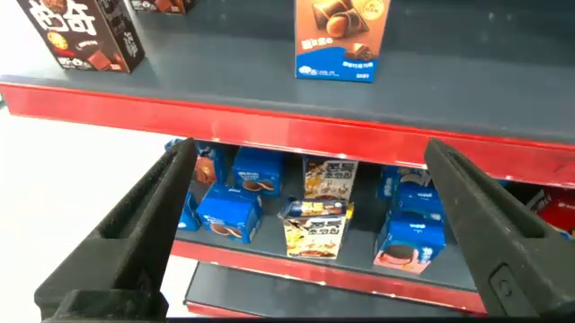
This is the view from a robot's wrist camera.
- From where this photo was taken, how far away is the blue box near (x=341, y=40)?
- about 11.4 inches
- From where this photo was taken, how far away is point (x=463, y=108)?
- about 11.7 inches
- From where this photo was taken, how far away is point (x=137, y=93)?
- about 12.9 inches
